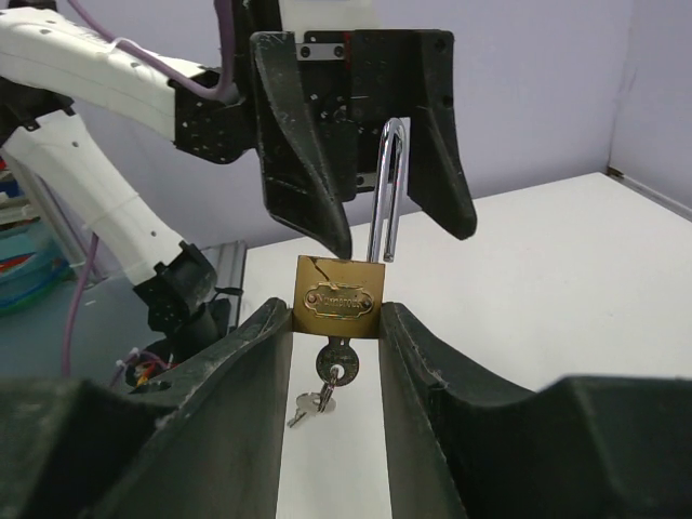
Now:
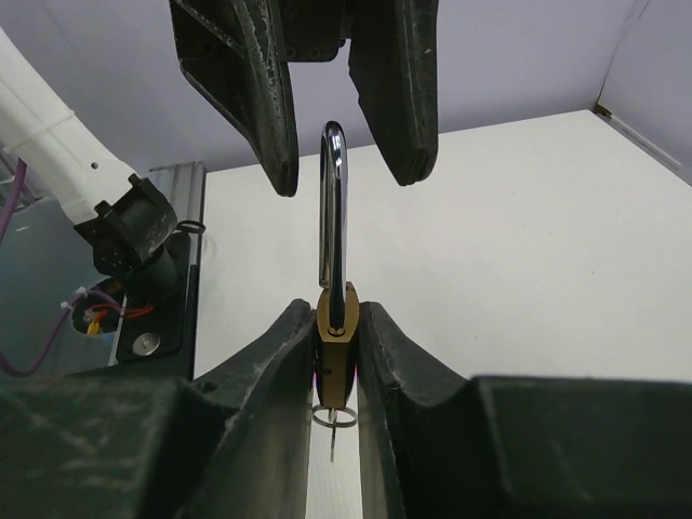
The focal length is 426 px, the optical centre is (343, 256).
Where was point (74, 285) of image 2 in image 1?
[128, 348]
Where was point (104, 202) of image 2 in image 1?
[161, 263]
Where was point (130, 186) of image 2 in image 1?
[180, 250]
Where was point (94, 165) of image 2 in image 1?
[153, 234]
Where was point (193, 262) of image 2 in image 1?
[231, 323]
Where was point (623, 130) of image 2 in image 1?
[636, 187]
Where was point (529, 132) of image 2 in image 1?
[542, 195]
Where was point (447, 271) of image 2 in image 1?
[465, 321]
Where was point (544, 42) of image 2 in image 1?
[545, 117]
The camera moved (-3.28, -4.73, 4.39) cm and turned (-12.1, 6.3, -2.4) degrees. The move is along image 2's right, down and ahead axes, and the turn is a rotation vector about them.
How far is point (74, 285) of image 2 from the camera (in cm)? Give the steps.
Match in image 1: (128, 348)
Lens distortion: small
Corrected for the turn = (128, 348) rotated by (12.1, -6.3, 2.4) degrees = (69, 249)
Disparity in y = 249 - 285 = -36 px
Pixels from centre = 249 - 256 = -7 px
Depth = (focal length * move down - pixels from centre * move ahead) / disparity = (426 * (-4.73) - (-7) * 4.39) / (-36) = (-2014.98 - (-30.73)) / (-36) = -1984.25 / (-36) = 55.1 cm
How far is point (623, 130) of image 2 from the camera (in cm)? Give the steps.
Match in image 1: (636, 187)
Lens distortion: small
Corrected for the turn = (636, 187) rotated by (12.1, -6.3, 2.4) degrees = (589, 110)
Disparity in x = 589 - 623 = -34 px
Pixels from centre = 589 - 343 = 246 px
Depth = (focal length * move right - pixels from centre * move ahead) / disparity = (426 * (-3.28) - 246 * 4.39) / (-34) = (-1397.28 - 1079.94) / (-34) = -2477.22 / (-34) = 72.9 cm
